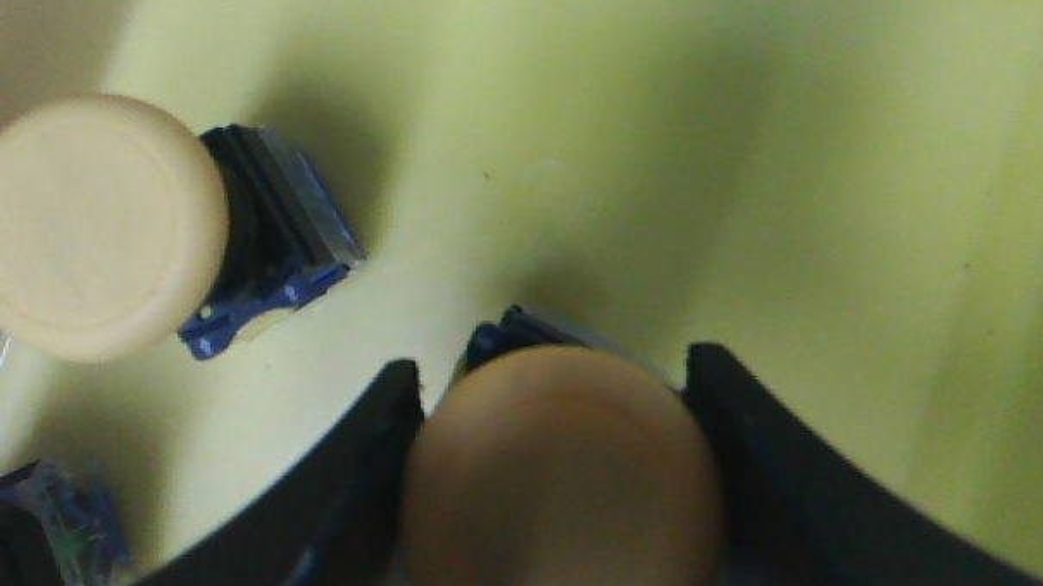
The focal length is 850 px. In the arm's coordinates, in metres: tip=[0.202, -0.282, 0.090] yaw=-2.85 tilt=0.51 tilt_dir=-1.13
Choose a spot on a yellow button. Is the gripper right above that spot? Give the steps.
Yellow button: pixel (112, 195)
Spot straight below the gripper: (568, 417)
Gap right in the picture ≈ -0.065 m
Gap up in the picture ≈ 0.033 m
Picture right, in the arm's axes = (cos(yaw), sin(yaw)) = (cos(-2.85), sin(-2.85)) = (-0.958, -0.287)
Picture up, in the arm's axes = (-sin(yaw), cos(yaw)) = (0.287, -0.958)
Move = gap right × picture right + gap up × picture up = -0.065 × (-0.958, -0.287) + 0.033 × (0.287, -0.958) = (0.072, -0.013) m
Target = tip + move = (0.202, -0.282) + (0.072, -0.013) = (0.274, -0.295) m
Length of the move = √(0.072² + (-0.013)²) = 0.073 m
Lined up (within 0.02 m)? 0.073 ≥ 0.02, so no
